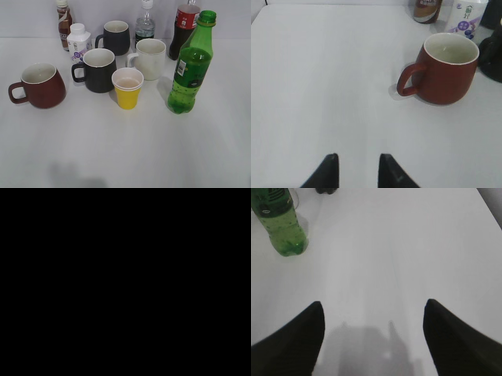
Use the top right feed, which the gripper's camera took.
Ignore everything else; how wide is the cup at (x=444, y=67)?
1) 2.4 cm
2) 8.5 cm
3) 4.6 cm
2)
